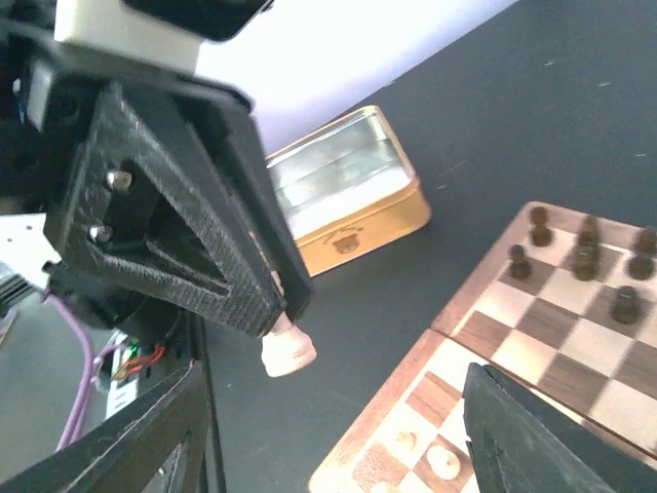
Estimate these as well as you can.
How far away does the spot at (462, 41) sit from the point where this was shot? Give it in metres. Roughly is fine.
0.63 m.
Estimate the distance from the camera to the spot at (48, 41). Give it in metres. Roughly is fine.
0.11 m.
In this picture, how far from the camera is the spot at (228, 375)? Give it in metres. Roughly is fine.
0.40 m.
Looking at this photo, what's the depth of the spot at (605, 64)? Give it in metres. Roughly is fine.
0.45 m.
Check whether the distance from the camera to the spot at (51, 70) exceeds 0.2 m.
No.
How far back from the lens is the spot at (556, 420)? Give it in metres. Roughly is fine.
0.06 m.
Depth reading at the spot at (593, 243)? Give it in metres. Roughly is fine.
0.27 m.
